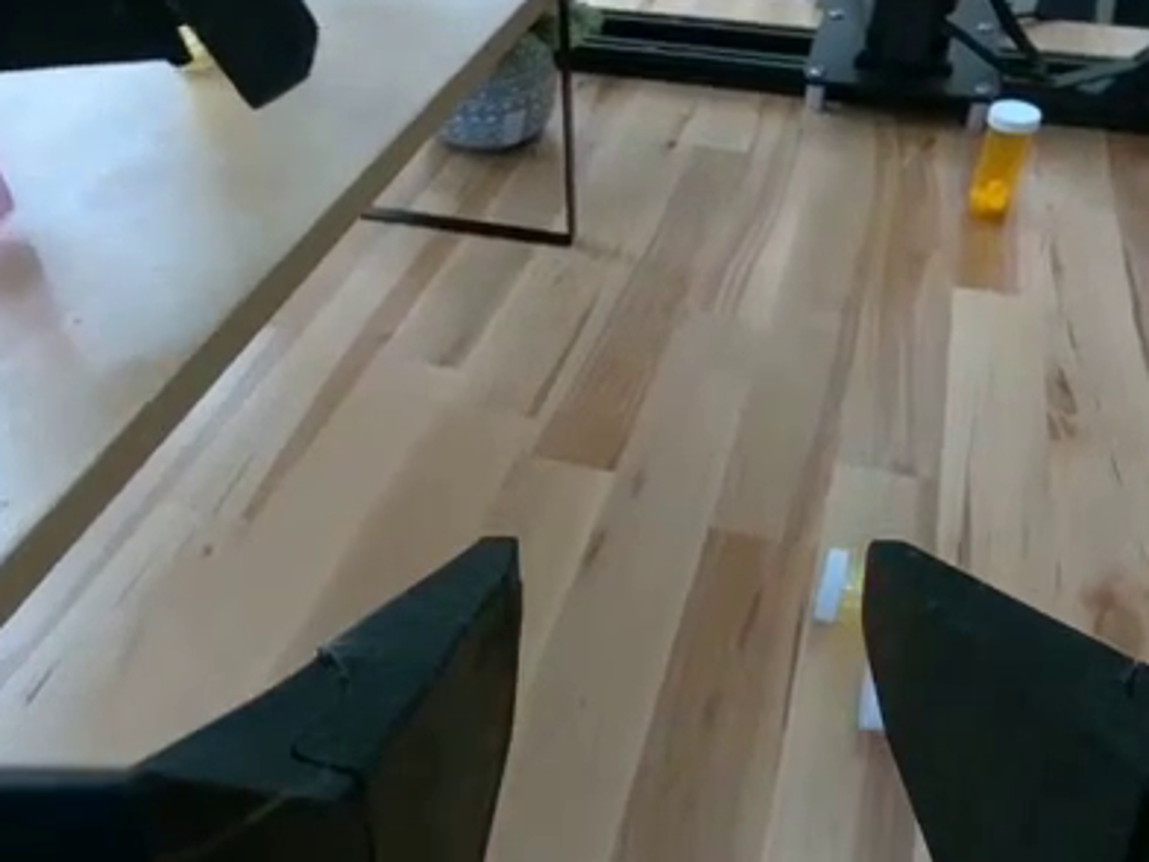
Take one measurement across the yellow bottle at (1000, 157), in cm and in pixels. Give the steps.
Actual span: about 6.4 cm
Edges: (982, 214), (1020, 100)
Span in the image = sqrt((1020 - 982)^2 + (214 - 100)^2) = 120 px
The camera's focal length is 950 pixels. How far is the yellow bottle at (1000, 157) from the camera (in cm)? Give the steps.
Distance = focal length * actual span / span in the image = 950 * 6.4 / 120 = 50.7 cm
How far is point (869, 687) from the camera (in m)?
0.327
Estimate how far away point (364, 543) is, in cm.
37.9
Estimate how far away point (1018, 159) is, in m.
0.522
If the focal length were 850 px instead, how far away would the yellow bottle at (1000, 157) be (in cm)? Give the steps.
Distance = focal length * actual span / span in the image = 850 * 6.4 / 120 = 45.3 cm
